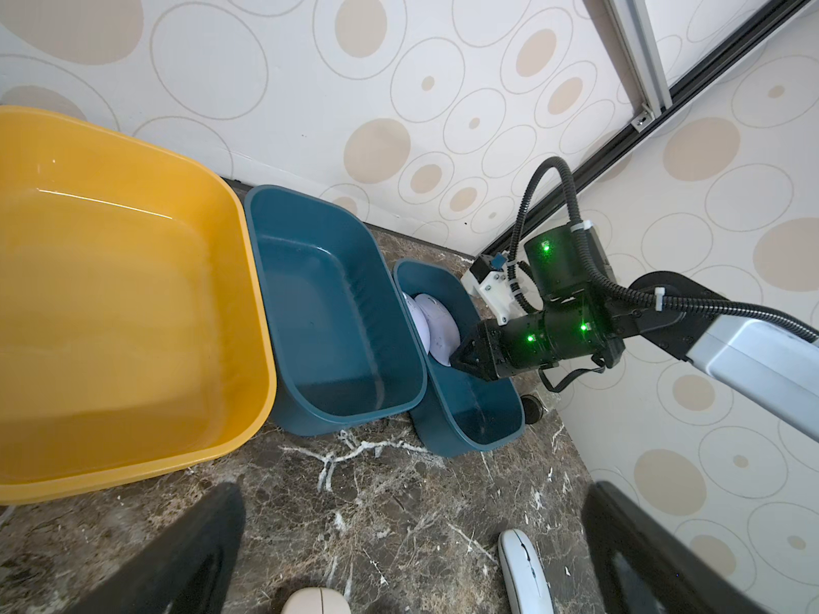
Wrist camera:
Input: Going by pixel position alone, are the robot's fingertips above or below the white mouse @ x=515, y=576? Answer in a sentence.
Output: The robot's fingertips appear above the white mouse @ x=515, y=576 in the image.
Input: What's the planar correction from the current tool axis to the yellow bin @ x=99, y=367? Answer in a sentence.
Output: In the gripper's own frame, pointing the fingers straight at the yellow bin @ x=99, y=367 calls for a shift of 213 millimeters to the left and 53 millimeters down.
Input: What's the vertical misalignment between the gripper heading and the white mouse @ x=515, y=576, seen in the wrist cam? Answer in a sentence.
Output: Seen from the wrist camera, the white mouse @ x=515, y=576 sits off the gripper axis vertically, at 312 millimeters down.
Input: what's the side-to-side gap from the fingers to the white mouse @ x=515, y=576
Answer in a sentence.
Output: In the left-right direction, the white mouse @ x=515, y=576 is displaced from the claw by 111 millimeters to the right.
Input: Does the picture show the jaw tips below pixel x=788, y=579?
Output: No.
